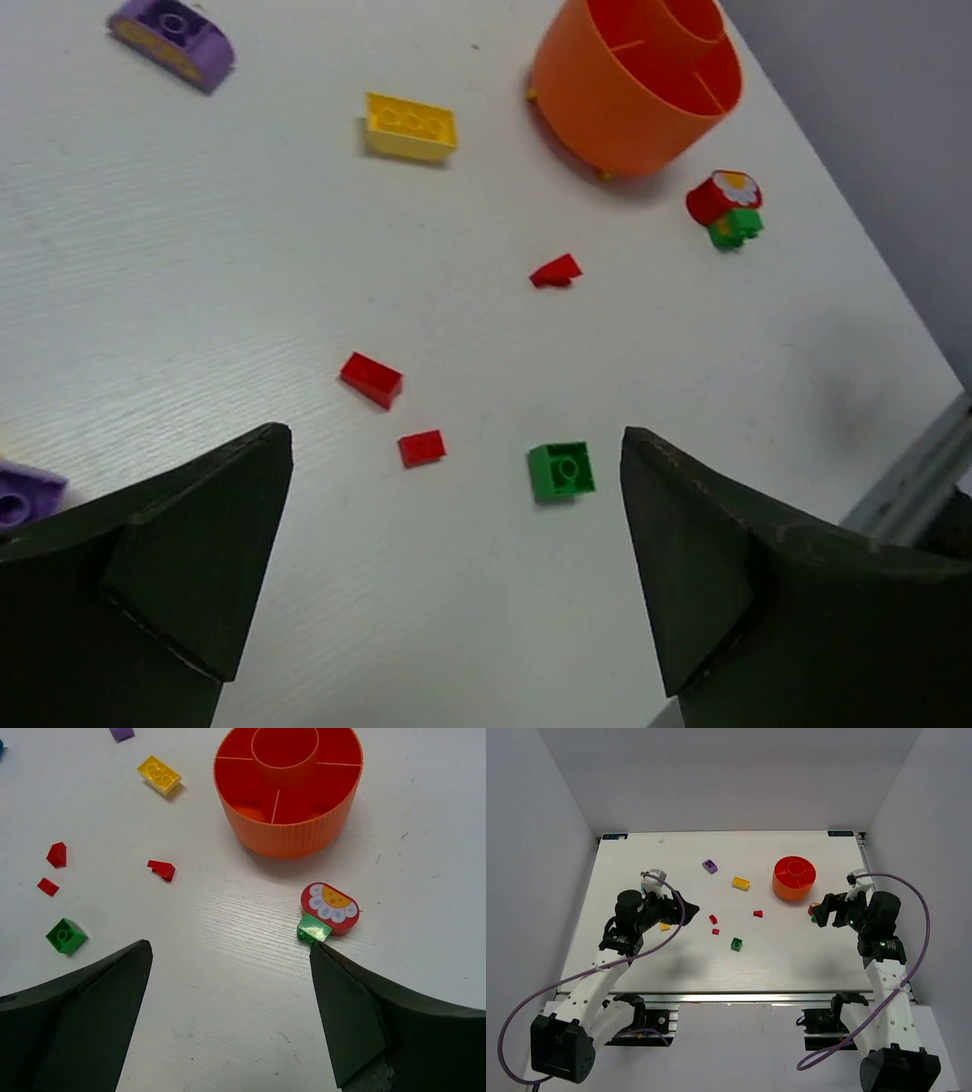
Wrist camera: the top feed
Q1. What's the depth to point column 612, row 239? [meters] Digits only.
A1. 0.477

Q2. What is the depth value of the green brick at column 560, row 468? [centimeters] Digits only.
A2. 37.4

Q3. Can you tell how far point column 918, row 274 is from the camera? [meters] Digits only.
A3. 0.674

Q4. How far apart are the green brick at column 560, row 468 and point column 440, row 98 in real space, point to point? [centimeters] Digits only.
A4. 28.8

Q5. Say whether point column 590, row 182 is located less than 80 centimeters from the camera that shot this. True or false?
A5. True.

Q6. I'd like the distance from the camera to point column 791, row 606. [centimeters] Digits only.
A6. 6.8

